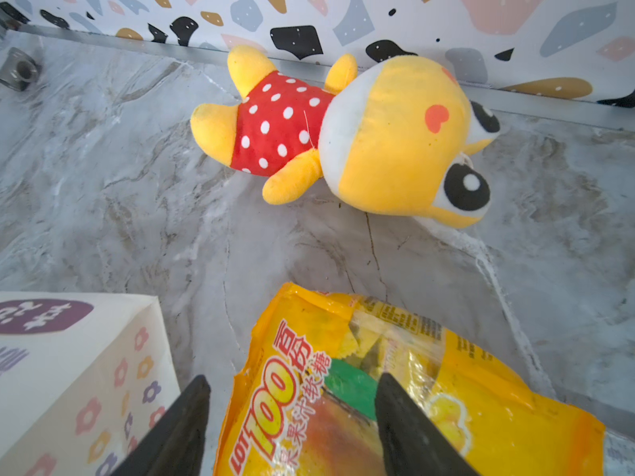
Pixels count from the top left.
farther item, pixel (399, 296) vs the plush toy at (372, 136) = pixel (399, 296)
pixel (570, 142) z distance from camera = 8.8 in
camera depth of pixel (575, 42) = 8.5 in
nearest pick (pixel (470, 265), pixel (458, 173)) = pixel (458, 173)
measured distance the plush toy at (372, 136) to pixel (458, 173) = 2.2 in
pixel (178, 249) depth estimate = 9.7 in
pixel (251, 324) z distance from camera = 8.7 in
